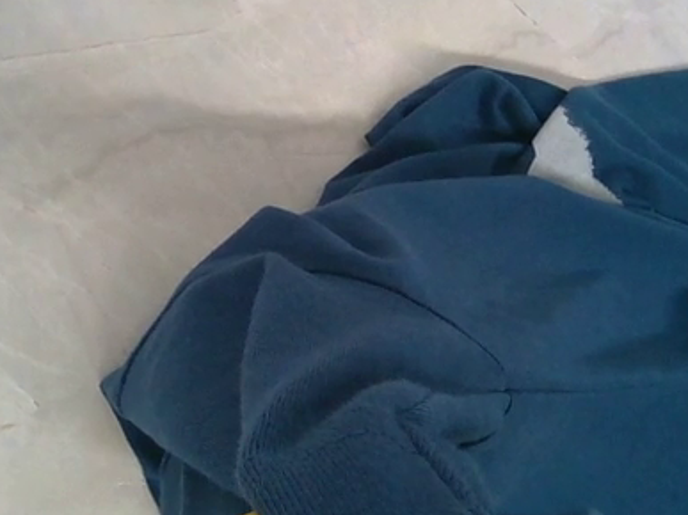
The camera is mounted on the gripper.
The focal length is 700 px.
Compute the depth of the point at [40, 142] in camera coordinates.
That's 287mm.

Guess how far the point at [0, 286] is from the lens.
Approximately 271mm.

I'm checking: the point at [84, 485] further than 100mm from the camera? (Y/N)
Y

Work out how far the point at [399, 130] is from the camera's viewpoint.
It's about 335mm away.

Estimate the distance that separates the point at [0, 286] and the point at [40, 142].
I'd say 63mm.

